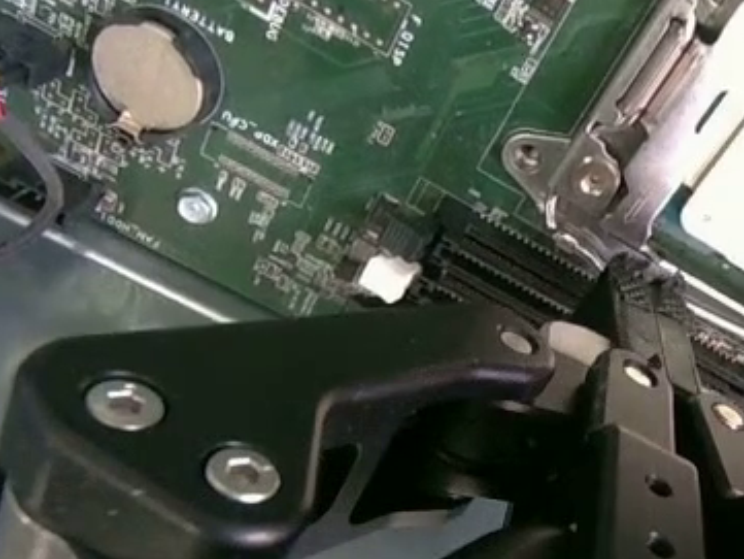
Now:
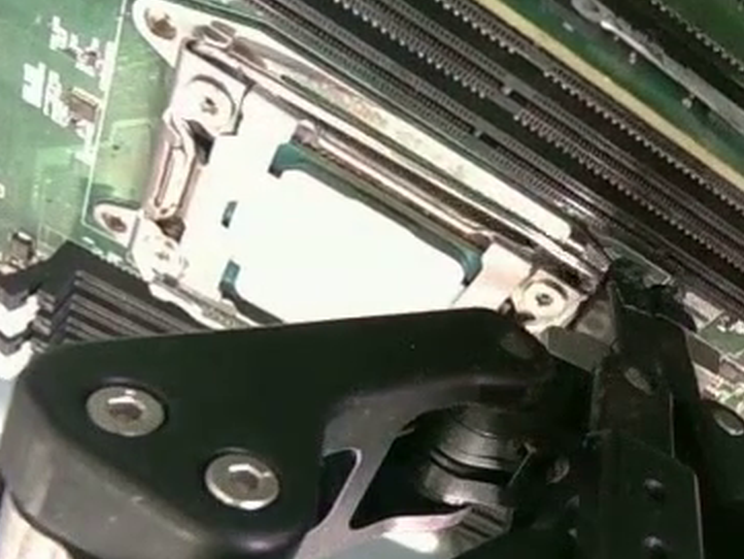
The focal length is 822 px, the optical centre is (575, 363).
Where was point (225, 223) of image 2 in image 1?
[700, 125]
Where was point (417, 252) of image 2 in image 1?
out of view
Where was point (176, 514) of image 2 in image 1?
on the gripper
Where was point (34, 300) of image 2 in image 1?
[413, 263]
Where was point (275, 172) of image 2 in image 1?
out of view
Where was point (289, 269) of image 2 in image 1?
out of view
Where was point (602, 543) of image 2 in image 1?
on the gripper
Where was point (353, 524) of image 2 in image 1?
on the gripper
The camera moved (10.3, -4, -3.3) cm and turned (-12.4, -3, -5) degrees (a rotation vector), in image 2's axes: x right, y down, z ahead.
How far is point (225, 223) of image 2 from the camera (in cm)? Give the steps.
Match in image 1: (700, 125)
Lens distortion: small
With the camera's turn undone = (700, 125) rotated by (12.4, 3, 5) degrees = (789, -72)
Shift in x = 789 - 225 = 564 px
Pixels from centre = 789 - 575 = 214 px
Depth = (focal length × move right - pixels from centre × move ahead) / shift = (822 × 10.3 - 214 × (-3.3)) / 564 = (8466.6 - (-706.2)) / 564 = 9172.8 / 564 = 16.3 cm
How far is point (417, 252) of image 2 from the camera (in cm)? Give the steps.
Match in image 1: out of view, so can't triangulate
Depth by eye ≈ 15.5 cm
